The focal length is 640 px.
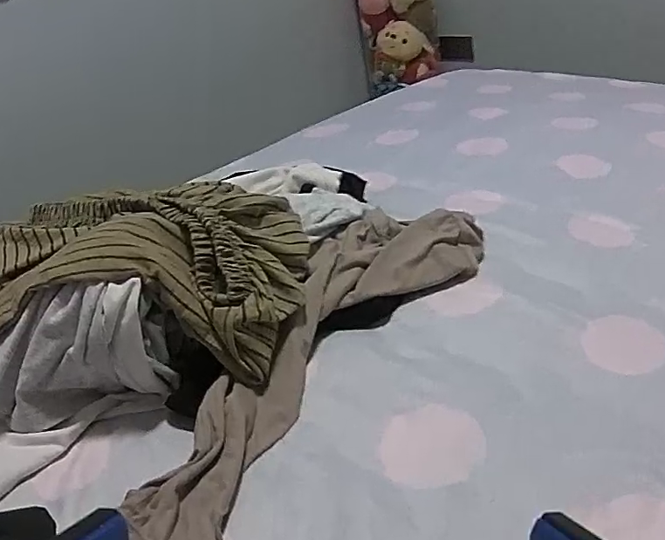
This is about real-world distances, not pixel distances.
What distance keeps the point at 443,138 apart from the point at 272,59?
116.4 centimetres

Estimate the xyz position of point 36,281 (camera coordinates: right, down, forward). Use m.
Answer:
(-0.222, 0.003, 0.459)

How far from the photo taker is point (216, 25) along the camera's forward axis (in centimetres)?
174.8

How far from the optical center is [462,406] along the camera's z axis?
0.395 m

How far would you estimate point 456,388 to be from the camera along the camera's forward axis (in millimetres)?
413

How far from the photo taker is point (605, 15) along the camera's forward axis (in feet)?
5.301

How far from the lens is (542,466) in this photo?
0.337m

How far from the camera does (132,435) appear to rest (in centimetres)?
43.3

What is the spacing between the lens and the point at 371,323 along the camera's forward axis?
49.4cm

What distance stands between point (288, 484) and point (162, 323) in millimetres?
171

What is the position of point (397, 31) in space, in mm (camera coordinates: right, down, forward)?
(205, -769, 2004)

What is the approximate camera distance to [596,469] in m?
0.328

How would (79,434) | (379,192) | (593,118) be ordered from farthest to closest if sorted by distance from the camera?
(593,118) > (379,192) > (79,434)

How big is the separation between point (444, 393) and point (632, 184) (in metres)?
0.404

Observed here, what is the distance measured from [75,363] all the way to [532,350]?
0.329 m

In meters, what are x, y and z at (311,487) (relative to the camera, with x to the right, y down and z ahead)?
(-0.012, 0.121, 0.354)

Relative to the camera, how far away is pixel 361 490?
1.133ft

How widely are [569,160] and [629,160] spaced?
0.251 ft

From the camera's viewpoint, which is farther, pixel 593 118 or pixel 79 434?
pixel 593 118

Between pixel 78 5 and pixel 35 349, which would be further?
pixel 78 5

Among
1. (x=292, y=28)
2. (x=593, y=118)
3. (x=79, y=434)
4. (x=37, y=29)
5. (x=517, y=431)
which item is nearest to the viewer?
(x=517, y=431)

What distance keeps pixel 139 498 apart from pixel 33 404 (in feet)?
0.477
